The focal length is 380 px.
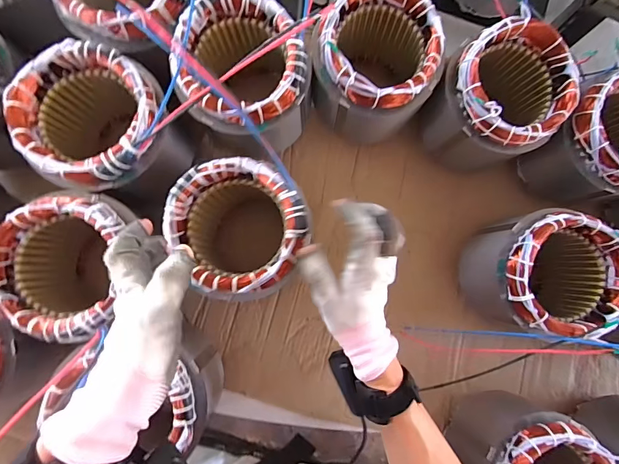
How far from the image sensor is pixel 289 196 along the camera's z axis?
390 mm

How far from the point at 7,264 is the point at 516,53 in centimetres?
60.7

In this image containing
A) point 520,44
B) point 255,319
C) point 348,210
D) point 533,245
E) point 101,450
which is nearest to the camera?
point 101,450

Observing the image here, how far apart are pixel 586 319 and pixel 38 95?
654 millimetres

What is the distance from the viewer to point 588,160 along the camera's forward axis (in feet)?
1.415

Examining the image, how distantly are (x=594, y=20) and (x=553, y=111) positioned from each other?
34.6 centimetres

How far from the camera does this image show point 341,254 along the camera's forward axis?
337mm

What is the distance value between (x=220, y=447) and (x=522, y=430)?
1.205 feet

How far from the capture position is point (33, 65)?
405 mm

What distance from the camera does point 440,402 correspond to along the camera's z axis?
53.9 centimetres

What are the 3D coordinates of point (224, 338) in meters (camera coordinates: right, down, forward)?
(-0.116, 0.148, 0.532)

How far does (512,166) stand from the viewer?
1.817 ft

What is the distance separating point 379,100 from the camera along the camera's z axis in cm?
41.1

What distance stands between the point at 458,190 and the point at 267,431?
44.4 cm

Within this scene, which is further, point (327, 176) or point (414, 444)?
point (327, 176)

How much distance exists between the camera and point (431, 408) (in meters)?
0.536

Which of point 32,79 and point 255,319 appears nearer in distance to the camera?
point 32,79

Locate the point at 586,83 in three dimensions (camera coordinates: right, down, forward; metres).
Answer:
(0.341, -0.182, 0.443)

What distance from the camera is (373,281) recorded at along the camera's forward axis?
1.131 ft

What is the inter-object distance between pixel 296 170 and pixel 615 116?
0.448 meters

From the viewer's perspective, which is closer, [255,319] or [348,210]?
[348,210]

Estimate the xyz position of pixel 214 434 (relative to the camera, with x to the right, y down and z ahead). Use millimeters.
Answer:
(-123, 266, 504)

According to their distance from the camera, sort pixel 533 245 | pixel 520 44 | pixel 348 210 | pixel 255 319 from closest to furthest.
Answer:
pixel 348 210 < pixel 533 245 < pixel 520 44 < pixel 255 319
